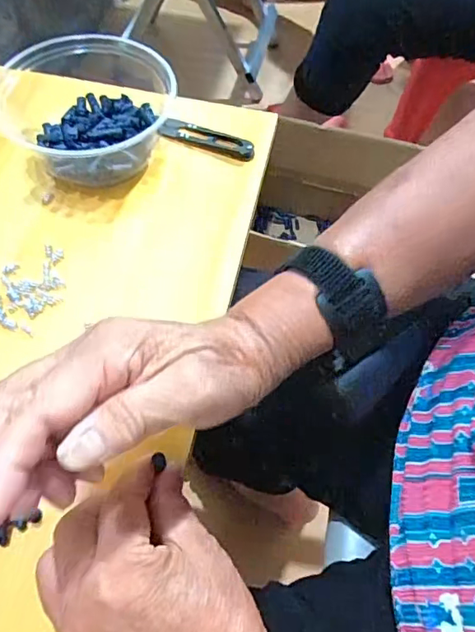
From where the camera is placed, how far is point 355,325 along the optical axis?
0.279 m

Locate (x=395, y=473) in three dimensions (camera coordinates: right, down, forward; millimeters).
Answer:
(98, 95, 308)

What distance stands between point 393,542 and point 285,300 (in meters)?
0.153

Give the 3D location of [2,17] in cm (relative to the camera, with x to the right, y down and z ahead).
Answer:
(-41.4, -53.6, 92.1)

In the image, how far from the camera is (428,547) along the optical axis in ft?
0.842

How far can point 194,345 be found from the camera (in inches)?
8.91

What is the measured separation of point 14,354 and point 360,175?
694 millimetres

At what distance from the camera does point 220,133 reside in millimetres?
448

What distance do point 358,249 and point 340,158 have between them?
0.644 metres

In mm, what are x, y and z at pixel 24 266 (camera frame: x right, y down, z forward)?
(-153, -37, 381)

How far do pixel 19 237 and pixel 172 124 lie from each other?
16.4cm

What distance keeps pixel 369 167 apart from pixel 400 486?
670 mm

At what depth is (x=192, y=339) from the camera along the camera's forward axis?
23.0cm

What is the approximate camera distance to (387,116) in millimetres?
1330

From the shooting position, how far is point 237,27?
137.5 cm

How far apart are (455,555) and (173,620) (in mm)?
133

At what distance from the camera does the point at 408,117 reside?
1.026 meters

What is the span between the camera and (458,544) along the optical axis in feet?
0.783
